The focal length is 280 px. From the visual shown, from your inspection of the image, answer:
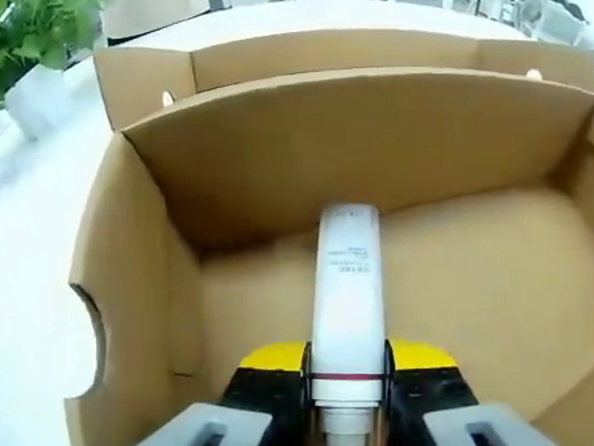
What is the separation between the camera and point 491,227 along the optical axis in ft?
0.477

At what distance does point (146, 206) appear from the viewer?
104 mm

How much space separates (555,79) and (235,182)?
0.837 ft

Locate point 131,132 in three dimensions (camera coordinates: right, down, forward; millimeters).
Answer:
(-66, -34, 92)

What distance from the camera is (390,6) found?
0.556 m

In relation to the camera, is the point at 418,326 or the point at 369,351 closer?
the point at 369,351

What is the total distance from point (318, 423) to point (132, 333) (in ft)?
0.242

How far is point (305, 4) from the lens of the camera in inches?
22.86

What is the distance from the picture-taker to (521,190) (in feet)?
0.519

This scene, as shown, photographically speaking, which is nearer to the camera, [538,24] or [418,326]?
[418,326]

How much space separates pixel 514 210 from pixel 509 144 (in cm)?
5.0

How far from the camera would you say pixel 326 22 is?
0.438m

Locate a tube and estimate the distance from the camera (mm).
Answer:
(349, 294), 110 mm

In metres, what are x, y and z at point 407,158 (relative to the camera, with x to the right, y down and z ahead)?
(0.053, -0.032, 0.127)

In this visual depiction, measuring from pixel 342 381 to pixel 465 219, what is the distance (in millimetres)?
122

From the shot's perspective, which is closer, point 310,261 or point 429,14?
point 310,261

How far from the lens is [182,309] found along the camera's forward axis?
0.120 meters

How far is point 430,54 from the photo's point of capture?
21.7 centimetres
